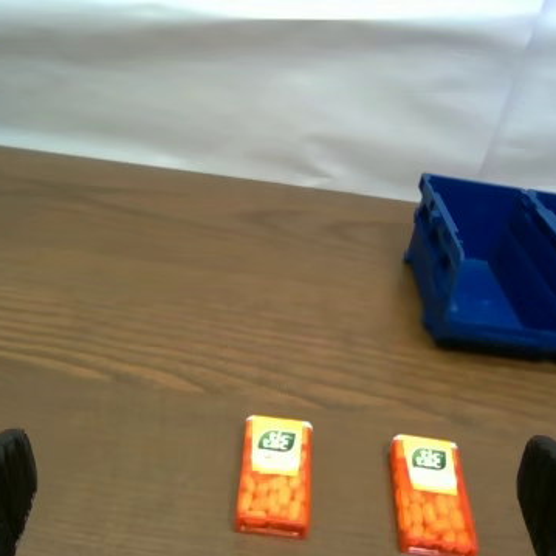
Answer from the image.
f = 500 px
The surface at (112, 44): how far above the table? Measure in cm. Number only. 13.3
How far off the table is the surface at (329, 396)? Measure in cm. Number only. 0.0
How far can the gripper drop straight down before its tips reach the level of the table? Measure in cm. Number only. 15.9
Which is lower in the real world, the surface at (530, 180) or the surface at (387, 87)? surface at (530, 180)
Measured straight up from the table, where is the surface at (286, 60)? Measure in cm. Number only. 14.1
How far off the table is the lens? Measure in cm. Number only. 24.3
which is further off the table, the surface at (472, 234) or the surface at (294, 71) surface at (294, 71)
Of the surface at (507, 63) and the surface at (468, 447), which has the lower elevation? surface at (468, 447)
